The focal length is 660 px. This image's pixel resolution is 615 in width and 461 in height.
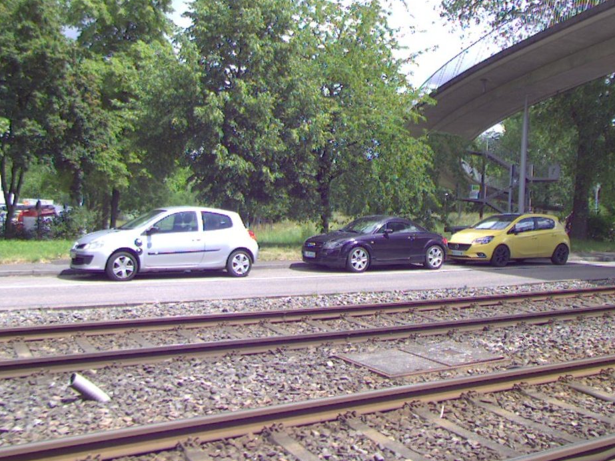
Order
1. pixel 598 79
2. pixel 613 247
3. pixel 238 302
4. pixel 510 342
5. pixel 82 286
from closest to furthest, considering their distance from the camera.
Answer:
pixel 510 342
pixel 238 302
pixel 82 286
pixel 613 247
pixel 598 79

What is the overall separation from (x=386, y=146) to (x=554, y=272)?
8738mm

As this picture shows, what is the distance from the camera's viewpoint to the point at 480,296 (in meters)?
11.1

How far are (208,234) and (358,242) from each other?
12.7 ft

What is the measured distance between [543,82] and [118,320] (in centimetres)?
2045

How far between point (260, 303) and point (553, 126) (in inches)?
994

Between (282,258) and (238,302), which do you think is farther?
(282,258)

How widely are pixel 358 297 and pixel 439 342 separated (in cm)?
312

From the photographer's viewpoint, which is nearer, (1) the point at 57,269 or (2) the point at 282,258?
(1) the point at 57,269

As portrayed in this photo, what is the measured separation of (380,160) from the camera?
21138mm

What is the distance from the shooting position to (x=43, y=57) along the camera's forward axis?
23791 millimetres

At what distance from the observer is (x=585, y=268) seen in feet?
55.2

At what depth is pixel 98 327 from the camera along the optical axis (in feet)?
25.0

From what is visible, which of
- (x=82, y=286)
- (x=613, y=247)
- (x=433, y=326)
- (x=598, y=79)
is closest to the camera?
(x=433, y=326)

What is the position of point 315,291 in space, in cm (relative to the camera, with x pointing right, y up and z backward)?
(12, -93, -1054)

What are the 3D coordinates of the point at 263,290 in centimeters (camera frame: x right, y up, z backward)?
(-69, -90, -1014)

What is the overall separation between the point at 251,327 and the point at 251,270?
659 cm

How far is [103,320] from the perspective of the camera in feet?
25.0

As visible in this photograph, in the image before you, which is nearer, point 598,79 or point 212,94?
point 212,94

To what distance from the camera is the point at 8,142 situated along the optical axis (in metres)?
24.1

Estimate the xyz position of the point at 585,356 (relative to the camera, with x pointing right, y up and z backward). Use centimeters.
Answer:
(280, -122, -674)

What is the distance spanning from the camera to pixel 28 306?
26.9ft

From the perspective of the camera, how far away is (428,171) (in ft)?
81.9
